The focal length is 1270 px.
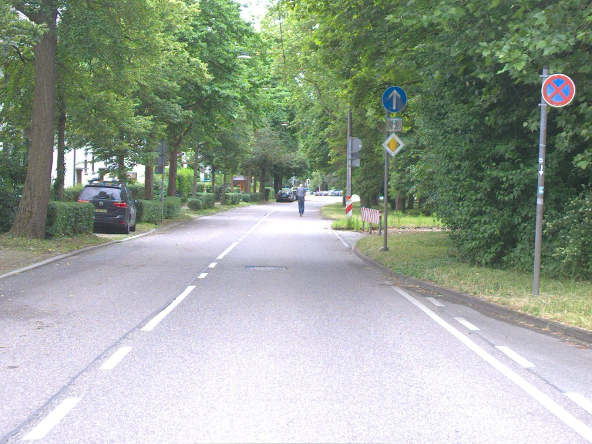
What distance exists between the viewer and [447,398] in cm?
970

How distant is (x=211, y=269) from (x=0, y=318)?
32.2 feet

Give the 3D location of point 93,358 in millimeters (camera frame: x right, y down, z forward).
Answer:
(-1866, 1251, 11679)

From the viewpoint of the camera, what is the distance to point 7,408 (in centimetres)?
900

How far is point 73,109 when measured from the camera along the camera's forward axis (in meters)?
34.7

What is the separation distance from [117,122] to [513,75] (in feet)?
62.2

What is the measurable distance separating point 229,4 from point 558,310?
124 feet

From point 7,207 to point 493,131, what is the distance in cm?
1264

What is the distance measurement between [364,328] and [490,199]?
23.3 ft

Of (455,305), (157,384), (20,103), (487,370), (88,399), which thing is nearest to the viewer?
(88,399)

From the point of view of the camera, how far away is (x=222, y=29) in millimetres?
56739

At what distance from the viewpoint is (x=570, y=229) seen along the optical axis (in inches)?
763

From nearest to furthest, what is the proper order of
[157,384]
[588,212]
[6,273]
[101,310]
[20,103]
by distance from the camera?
[157,384]
[101,310]
[588,212]
[6,273]
[20,103]

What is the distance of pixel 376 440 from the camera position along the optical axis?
314 inches

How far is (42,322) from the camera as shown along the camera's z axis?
582 inches

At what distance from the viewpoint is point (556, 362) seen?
1186 centimetres

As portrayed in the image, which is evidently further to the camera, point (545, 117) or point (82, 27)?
point (82, 27)

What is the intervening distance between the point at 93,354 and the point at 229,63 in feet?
138

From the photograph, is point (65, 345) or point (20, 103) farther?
point (20, 103)

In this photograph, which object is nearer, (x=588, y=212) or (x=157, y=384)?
(x=157, y=384)

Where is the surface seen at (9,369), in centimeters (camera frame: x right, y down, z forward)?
(-247, 127, 1093)

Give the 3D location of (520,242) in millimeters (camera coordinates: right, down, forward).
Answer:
(3738, 342, 21189)

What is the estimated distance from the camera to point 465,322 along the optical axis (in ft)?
51.0
